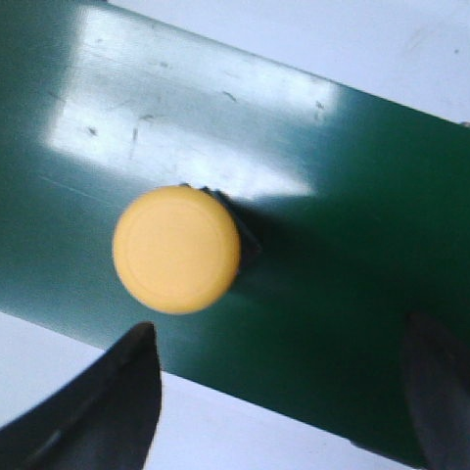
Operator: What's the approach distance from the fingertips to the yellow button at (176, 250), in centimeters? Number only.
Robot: 3.2
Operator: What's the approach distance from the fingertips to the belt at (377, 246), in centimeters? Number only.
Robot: 10.0
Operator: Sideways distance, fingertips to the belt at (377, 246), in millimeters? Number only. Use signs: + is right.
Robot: 41
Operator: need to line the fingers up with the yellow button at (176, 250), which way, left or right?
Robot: left
